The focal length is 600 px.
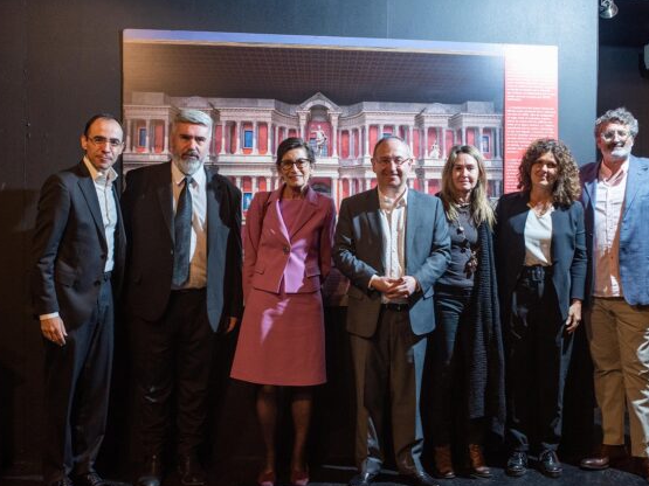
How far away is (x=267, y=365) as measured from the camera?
332cm

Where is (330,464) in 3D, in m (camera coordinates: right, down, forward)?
(0.04, 1.39, 3.75)

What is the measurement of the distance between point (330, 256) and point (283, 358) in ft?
2.09

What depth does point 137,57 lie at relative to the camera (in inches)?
147

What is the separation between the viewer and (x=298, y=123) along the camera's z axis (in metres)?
3.88

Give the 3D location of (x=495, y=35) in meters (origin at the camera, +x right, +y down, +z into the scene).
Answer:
(1.16, -1.41, 4.01)

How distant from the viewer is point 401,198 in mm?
3364

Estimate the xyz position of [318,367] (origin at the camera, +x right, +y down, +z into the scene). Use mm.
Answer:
(-32, 700, 3368)

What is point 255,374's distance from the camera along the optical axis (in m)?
3.32

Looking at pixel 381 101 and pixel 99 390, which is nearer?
pixel 99 390

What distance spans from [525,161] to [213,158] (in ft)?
6.35

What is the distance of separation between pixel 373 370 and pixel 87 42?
8.69 ft

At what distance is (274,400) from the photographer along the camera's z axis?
341cm

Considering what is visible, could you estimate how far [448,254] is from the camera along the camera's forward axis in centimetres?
335

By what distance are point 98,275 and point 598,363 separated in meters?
2.96

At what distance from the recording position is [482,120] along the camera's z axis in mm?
3973

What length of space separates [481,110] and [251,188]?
1.61 m

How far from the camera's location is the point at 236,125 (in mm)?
3811

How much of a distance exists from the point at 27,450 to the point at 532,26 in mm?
4271

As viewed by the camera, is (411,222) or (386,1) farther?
(386,1)

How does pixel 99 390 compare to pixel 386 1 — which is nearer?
pixel 99 390
